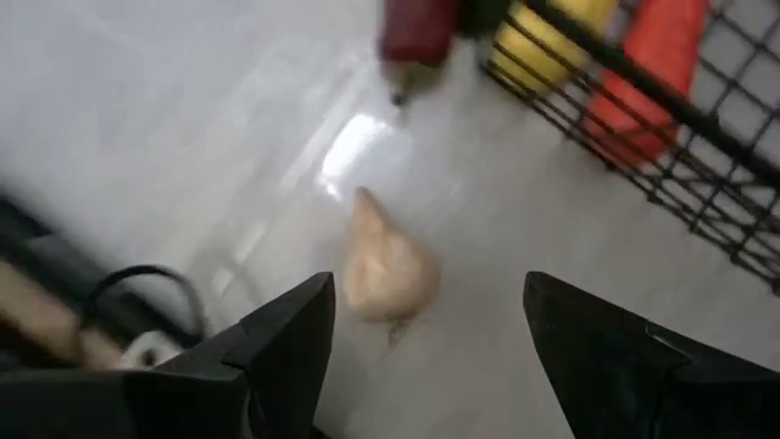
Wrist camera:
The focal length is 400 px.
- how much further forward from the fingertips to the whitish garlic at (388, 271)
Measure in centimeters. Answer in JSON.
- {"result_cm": 7.5}
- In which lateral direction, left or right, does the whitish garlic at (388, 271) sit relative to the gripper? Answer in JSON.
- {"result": "left"}
